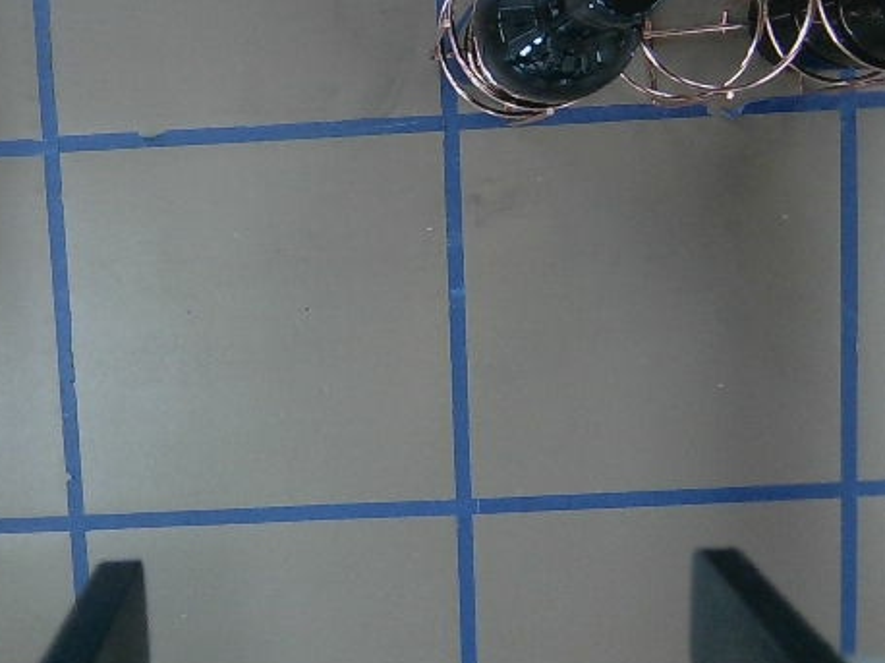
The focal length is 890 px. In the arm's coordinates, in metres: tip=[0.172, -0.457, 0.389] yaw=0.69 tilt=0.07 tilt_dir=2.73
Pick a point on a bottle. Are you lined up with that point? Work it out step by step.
Bottle: at (528, 6)
Where the gripper would land: (390, 320)
Gap right in the picture: about 0.056 m
Gap up in the picture: about 0.148 m
Picture right, in the arm's axes = (cos(yaw), sin(yaw)) = (cos(0.69), sin(0.69)) = (0.771, 0.637)
Picture up, in the arm's axes = (-sin(yaw), cos(yaw)) = (-0.637, 0.771)
Move = gap right * picture right + gap up * picture up = 0.056 * (0.771, 0.637) + 0.148 * (-0.637, 0.771) = (-0.051, 0.150) m
Target = tip + move = (0.172, -0.457) + (-0.051, 0.150) = (0.121, -0.307) m
Distance to move = sqrt((-0.051)^2 + 0.150^2) = 0.158 m
Lined up (within 0.02 m)? 0.158 >= 0.02, so no
